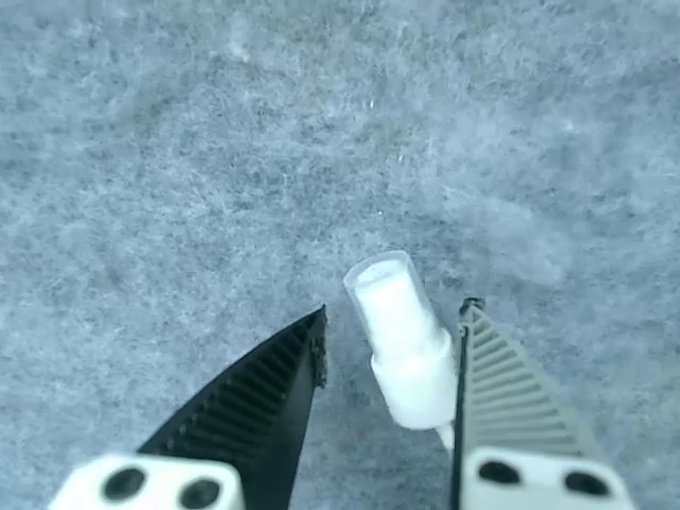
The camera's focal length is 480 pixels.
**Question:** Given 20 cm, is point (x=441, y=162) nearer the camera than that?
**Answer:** yes

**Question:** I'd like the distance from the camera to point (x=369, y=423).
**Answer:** approx. 14.9 cm

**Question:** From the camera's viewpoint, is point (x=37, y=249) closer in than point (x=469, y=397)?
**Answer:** no

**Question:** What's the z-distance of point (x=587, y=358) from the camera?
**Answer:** approx. 13.5 cm

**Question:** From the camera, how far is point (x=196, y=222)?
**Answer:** approx. 12.5 cm

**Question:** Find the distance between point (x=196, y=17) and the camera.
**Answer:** approx. 10.6 cm

